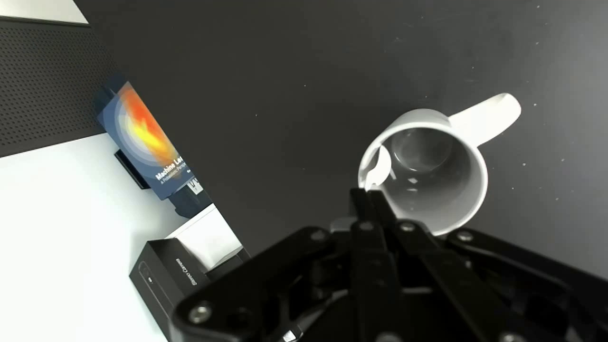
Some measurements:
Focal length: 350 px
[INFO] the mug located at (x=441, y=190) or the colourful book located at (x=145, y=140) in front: the mug
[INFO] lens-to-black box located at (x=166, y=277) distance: 69.3 cm
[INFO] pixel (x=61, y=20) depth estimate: 91.0 cm
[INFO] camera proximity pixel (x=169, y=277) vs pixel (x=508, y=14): pixel (x=508, y=14)
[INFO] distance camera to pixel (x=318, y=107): 38.1 cm
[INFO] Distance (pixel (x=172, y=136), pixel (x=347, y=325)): 42.3 cm
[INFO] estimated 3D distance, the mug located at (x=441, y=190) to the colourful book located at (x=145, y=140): 66.6 cm
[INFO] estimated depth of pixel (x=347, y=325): 8.4 cm
